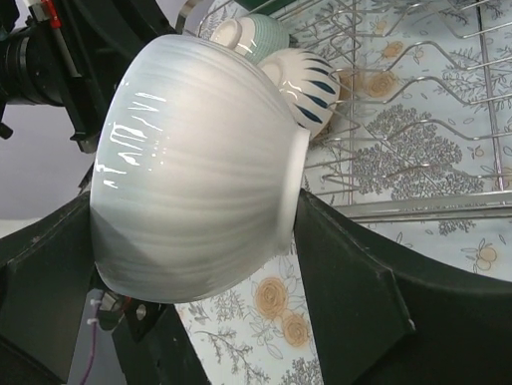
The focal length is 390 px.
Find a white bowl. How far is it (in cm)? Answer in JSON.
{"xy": [199, 160], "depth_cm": 12.5}
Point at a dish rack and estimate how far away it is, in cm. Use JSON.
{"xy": [416, 146], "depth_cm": 33.7}
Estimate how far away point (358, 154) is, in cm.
37.7
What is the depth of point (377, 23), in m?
0.418
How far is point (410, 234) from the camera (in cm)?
31.4
